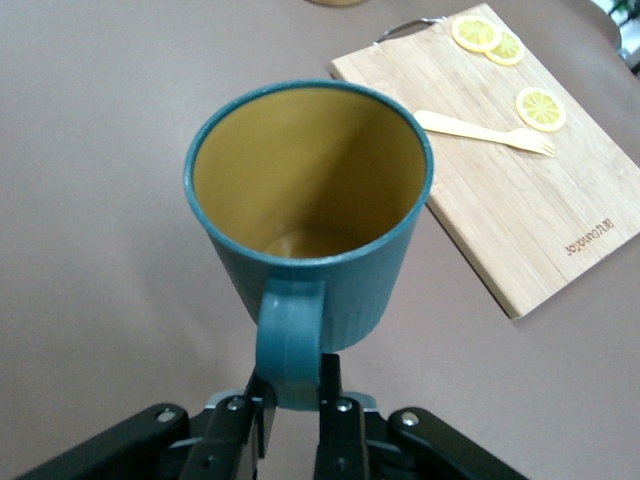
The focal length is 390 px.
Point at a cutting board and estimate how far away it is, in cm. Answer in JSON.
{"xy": [532, 219], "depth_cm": 38.6}
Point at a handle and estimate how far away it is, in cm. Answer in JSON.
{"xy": [290, 322], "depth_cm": 11.2}
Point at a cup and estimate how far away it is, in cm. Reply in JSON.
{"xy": [310, 172], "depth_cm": 18.8}
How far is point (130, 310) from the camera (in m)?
0.32
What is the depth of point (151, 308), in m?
0.33
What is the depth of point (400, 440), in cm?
10.6
